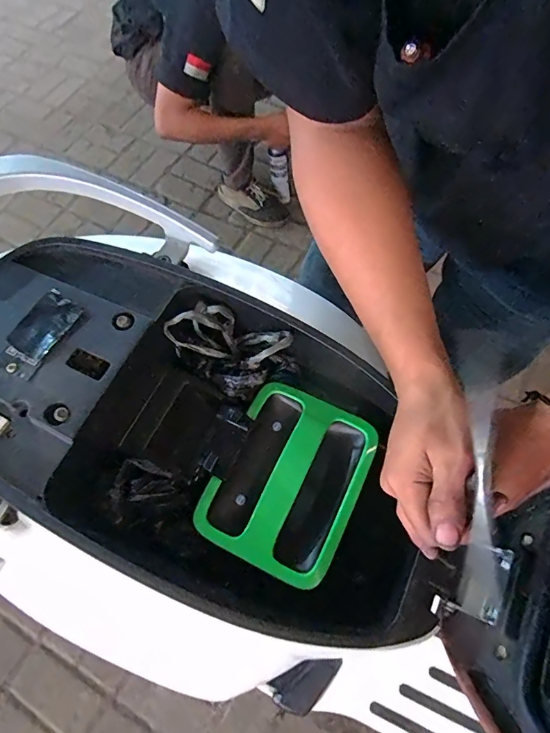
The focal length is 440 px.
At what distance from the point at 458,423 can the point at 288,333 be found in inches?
7.87

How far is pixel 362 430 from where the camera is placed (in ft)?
1.493

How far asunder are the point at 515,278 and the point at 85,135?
74.16 inches

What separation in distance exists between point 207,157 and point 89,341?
145.8 cm

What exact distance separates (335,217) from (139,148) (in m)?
1.686

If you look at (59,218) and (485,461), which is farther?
(59,218)

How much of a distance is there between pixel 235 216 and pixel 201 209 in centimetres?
13.7

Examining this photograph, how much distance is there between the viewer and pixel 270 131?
123.7 centimetres

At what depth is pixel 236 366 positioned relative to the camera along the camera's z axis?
468mm

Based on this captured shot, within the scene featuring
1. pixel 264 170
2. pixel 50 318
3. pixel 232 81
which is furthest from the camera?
pixel 264 170

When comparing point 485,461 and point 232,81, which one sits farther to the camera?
point 232,81

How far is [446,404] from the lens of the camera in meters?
0.305

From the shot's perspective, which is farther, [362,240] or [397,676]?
[397,676]

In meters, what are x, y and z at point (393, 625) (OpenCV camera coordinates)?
(0.107, 0.235, 0.397)

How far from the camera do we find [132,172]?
5.610 feet

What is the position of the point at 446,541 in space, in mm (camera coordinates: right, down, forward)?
(108, 110, 275)

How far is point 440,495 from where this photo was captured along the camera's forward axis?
11.12 inches

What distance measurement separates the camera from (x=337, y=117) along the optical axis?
0.332 m

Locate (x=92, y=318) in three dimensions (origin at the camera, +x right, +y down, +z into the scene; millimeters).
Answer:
(-184, -48, 442)

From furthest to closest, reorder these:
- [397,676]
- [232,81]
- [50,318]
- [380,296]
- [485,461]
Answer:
[232,81] → [397,676] → [50,318] → [380,296] → [485,461]

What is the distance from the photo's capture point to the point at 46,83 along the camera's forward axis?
2.013m

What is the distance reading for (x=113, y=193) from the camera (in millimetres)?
477

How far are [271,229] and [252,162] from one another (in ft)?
0.736
